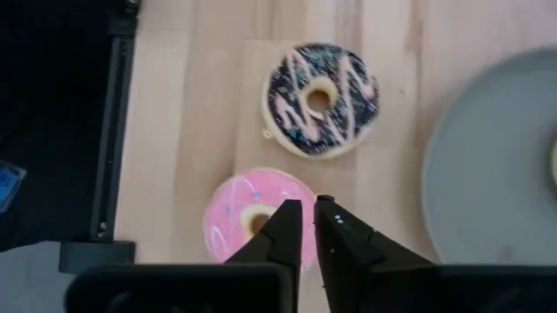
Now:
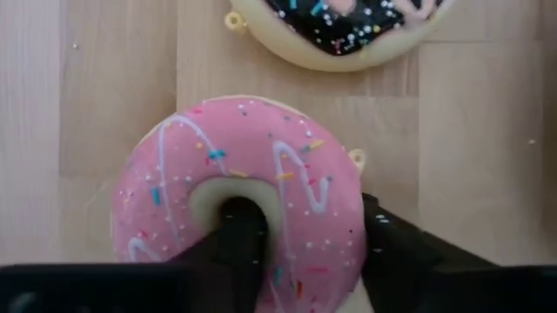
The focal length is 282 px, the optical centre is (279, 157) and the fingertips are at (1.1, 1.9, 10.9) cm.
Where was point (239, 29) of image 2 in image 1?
[270, 137]
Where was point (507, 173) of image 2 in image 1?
[398, 211]
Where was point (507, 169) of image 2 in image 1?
[398, 210]
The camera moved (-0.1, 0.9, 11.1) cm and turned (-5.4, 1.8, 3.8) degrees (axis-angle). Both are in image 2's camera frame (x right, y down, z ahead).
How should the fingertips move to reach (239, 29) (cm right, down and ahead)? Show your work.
Same point in image 1: (270, 137)
Lens distortion: small
With the camera's turn undone = (270, 137) rotated by (5.4, -1.8, -3.8) degrees = (259, 111)
Shift in y = 111 - 29 = 82 px
Pixels from centre = 111 - 157 = -46 px
Depth = (focal length * move down - pixels from centre * move ahead) / shift = (282 * 0.9 - (-46) * 11.1) / 82 = (253.8 - (-510.6)) / 82 = 764.4 / 82 = 9.3 cm
Right of the camera = (x - centre x) * depth / focal length = (239 - 279) * 9.3 / 282 = -1.3 cm
Down from the camera = (y - centre y) * depth / focal length = (29 - 157) * 9.3 / 282 = -4.2 cm
From the fingertips = (right, down, depth) - fingertips = (-1.3, -4.2, 9.3) - (1.1, 1.9, 10.9) = (-2.4, -6.1, -1.6) cm
Is that point where the fingertips would close? no
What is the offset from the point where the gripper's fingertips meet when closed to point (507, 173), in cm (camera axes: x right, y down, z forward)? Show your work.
Same point in image 1: (398, 211)
Lens distortion: small
With the camera's turn undone = (398, 211) rotated by (5.4, -1.8, -3.8) degrees = (389, 176)
Shift in x = 389 - 507 = -118 px
Pixels from centre = 389 - 279 = 110 px
Depth = (focal length * move right - pixels from centre * move ahead) / shift = (282 * (-0.1) - 110 * 11.1) / (-118) = (-28.2 - 1221) / (-118) = -1249.2 / (-118) = 10.6 cm
Right of the camera = (x - centre x) * depth / focal length = (507 - 279) * 10.6 / 282 = 8.6 cm
Down from the camera = (y - centre y) * depth / focal length = (173 - 157) * 10.6 / 282 = 0.6 cm
From the fingertips = (right, down, depth) - fingertips = (8.6, 0.6, 10.6) - (1.1, 1.9, 10.9) = (7.5, -1.3, -0.3) cm
Is that point where the fingertips would close? no
